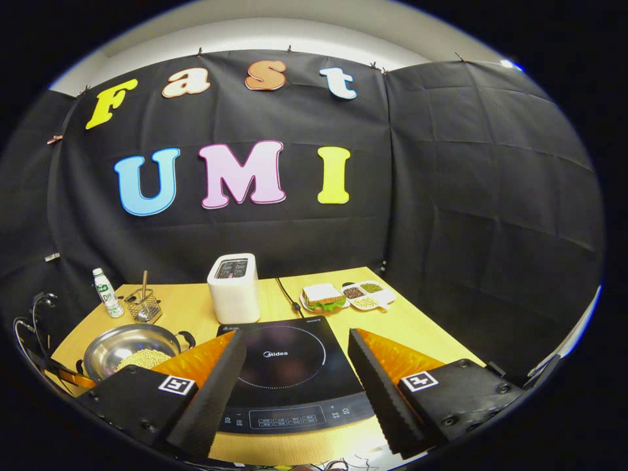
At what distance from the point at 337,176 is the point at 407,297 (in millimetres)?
814

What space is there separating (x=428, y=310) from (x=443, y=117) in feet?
3.51

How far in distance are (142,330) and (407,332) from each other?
68.2 cm

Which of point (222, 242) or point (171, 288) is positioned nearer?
point (171, 288)

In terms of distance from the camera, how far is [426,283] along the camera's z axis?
0.93m

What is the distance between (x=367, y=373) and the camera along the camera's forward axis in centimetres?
9.1

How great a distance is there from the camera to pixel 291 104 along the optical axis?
0.78m

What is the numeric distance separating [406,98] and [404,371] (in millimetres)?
1248

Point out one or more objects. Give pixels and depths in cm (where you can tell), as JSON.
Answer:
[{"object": "pot", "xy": [126, 347]}, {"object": "cooktop", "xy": [283, 366], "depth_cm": 32.2}, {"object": "sandwich plate", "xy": [324, 297], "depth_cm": 59.6}]

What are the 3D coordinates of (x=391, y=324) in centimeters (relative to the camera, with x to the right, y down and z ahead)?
(21.8, 27.2, 50.0)

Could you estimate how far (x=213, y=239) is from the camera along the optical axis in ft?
2.78

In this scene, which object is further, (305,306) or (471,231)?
(471,231)

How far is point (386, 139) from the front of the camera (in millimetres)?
982

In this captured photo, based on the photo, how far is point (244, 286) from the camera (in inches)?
19.34

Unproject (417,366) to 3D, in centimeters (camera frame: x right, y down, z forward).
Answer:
(5.6, 7.5, 7.9)

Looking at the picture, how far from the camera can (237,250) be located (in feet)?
2.94

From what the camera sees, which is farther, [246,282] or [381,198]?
[381,198]

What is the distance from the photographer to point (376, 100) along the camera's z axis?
0.90 metres
